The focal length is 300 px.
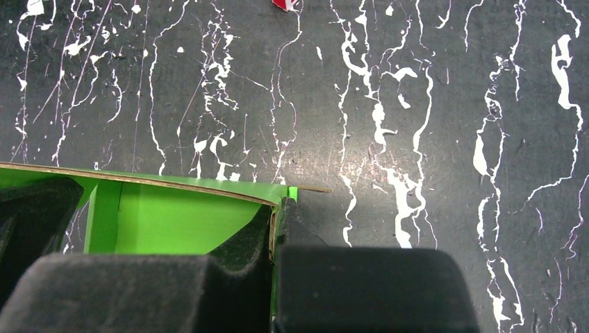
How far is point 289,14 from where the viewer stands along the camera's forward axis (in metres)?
0.220

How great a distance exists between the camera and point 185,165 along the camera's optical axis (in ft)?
0.703

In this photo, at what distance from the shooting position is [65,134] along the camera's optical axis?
0.221 meters

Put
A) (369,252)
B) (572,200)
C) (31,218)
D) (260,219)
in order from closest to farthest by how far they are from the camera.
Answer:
(369,252) → (260,219) → (31,218) → (572,200)

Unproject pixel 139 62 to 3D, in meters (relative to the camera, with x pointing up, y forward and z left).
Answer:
(0.080, 0.222, 0.115)

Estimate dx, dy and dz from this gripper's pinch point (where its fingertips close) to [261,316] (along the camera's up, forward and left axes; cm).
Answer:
(-1.3, -8.8, -0.1)

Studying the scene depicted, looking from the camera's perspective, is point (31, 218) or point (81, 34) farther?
point (81, 34)

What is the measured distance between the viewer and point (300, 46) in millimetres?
217

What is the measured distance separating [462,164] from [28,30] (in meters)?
0.336

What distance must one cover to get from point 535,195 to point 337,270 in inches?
9.11

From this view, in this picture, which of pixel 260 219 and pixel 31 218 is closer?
pixel 260 219

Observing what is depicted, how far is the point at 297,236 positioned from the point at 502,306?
18.5 centimetres

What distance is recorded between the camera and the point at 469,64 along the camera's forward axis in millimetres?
210

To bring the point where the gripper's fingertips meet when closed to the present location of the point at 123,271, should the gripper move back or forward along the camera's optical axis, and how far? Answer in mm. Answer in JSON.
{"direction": "back", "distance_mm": 117}

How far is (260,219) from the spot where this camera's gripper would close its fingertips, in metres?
0.038

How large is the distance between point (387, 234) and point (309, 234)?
12.6 centimetres

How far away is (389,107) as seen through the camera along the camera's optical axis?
21.1 centimetres

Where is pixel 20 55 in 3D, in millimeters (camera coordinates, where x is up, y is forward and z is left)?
(87, 227, 209)

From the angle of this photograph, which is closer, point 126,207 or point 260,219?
point 260,219

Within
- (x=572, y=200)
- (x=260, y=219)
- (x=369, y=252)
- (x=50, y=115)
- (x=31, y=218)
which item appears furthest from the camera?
(x=50, y=115)

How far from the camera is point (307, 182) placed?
0.686 feet

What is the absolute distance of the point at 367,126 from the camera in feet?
0.690

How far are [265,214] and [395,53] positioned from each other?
0.531 ft

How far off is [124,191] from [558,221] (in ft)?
0.971

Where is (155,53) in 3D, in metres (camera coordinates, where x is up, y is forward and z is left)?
(0.086, 0.222, 0.103)

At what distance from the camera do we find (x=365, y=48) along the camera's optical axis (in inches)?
8.46

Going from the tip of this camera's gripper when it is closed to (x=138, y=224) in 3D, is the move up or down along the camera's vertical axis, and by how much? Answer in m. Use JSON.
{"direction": "down", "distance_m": 0.021}
